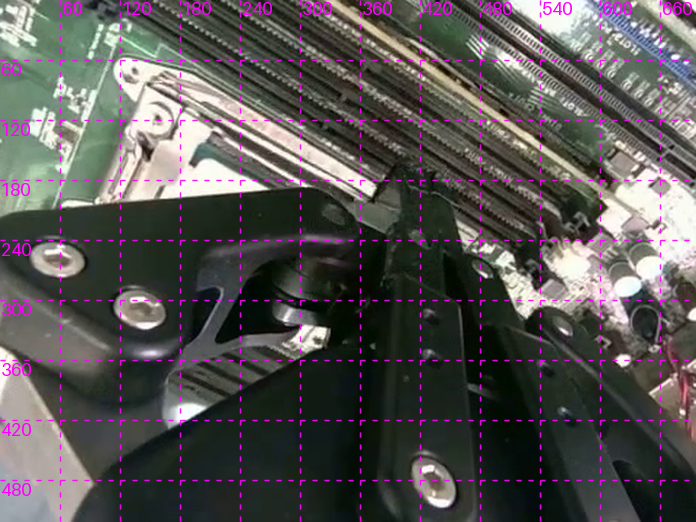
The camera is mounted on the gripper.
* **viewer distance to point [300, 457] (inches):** 2.7
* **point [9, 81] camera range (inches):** 6.6
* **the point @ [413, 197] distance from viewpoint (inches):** 5.4
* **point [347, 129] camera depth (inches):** 6.4
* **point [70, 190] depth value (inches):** 7.4
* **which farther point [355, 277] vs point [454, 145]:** point [454, 145]
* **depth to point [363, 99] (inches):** 6.2
